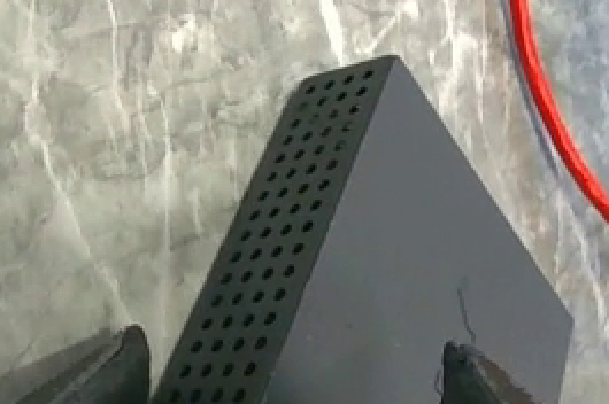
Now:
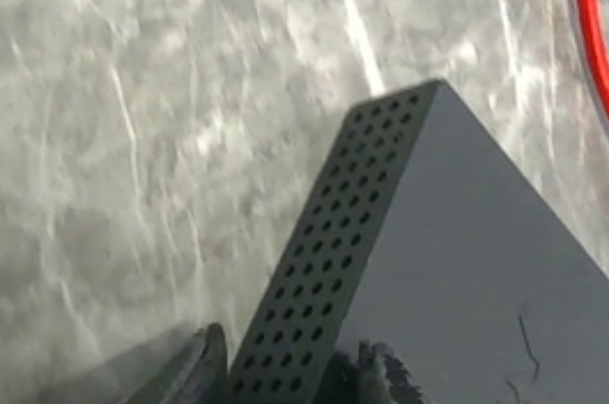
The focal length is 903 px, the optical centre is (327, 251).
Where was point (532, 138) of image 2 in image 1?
[464, 99]
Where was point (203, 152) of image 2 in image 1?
[177, 49]
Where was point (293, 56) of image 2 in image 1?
out of view
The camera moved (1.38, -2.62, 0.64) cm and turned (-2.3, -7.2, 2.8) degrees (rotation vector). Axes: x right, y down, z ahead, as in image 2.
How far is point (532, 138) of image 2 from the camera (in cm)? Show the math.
In image 1: (464, 99)
Lens distortion: small
Without the rotation = (464, 99) rotated by (2.3, 7.2, -2.8) degrees = (576, 47)
Parallax in y = 47 - 138 = -91 px
Pixels from centre = 47 - 251 = -204 px
Depth = (focal length · move down - pixels from centre · move ahead) / parallax = (903 · (-2.62) - (-204) · 0.64) / (-91) = (-2365.86 - (-130.56)) / (-91) = -2235.3 / (-91) = 24.6 cm
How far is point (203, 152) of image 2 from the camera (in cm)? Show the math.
In image 1: (177, 49)
Lens distortion: small
Without the rotation = (177, 49) rotated by (2.3, 7.2, -2.8) degrees = (280, 18)
Parallax in y = 18 - 152 = -134 px
Pixels from centre = 18 - 251 = -233 px
Depth = (focal length · move down - pixels from centre · move ahead) / parallax = (903 · (-2.62) - (-233) · 0.64) / (-134) = (-2365.86 - (-149.12)) / (-134) = -2216.74 / (-134) = 16.5 cm
